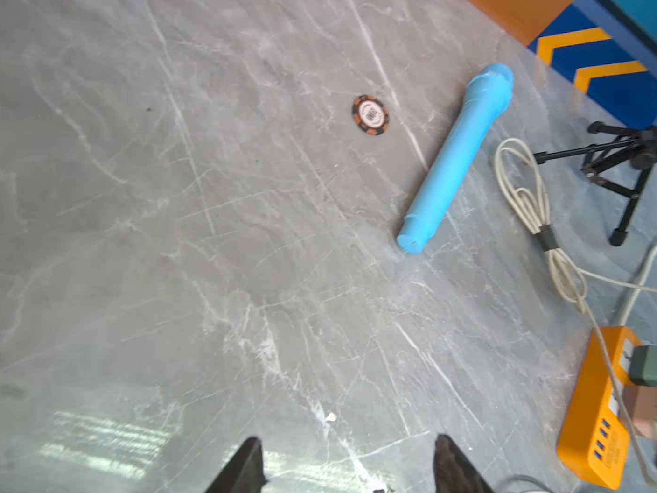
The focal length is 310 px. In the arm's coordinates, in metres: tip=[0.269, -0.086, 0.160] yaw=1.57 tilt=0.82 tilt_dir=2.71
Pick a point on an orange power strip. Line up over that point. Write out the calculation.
Orange power strip: pixel (594, 438)
Spot straight below the gripper: (267, 400)
Error right in the picture ≈ 0.306 m
Error up in the picture ≈ -0.043 m
Picture right, in the arm's axes = (cos(yaw), sin(yaw)) = (cos(1.57), sin(1.57)) = (0.001, 1.000)
Picture up, in the arm's axes = (-sin(yaw), cos(yaw)) = (-1.000, 0.001)
Move = error right × picture right + error up × picture up = 0.306 × (0.001, 1.000) + (-0.043) × (-1.000, 0.001) = (0.043, 0.306) m
Goal = tip + move = (0.269, -0.086) + (0.043, 0.306) = (0.312, 0.220) m
Length of the move = √(0.043² + 0.306²) = 0.309 m
Lined up before moving (within 0.02 m)? 0.309 ≥ 0.02, so no
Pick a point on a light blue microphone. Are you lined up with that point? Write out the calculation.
Light blue microphone: pixel (488, 90)
Spot straight below the gripper: (267, 400)
Error right in the picture ≈ 0.201 m
Error up in the picture ≈ 0.282 m
Picture right, in the arm's axes = (cos(yaw), sin(yaw)) = (cos(1.57), sin(1.57)) = (0.001, 1.000)
Picture up, in the arm's axes = (-sin(yaw), cos(yaw)) = (-1.000, 0.001)
Move = error right × picture right + error up × picture up = 0.201 × (0.001, 1.000) + 0.282 × (-1.000, 0.001) = (-0.282, 0.201) m
Goal = tip + move = (0.269, -0.086) + (-0.282, 0.201) = (-0.013, 0.115) m
Length of the move = √((-0.282)² + 0.201²) = 0.346 m
Lined up (within 0.02 m)? 0.346 ≥ 0.02, so no
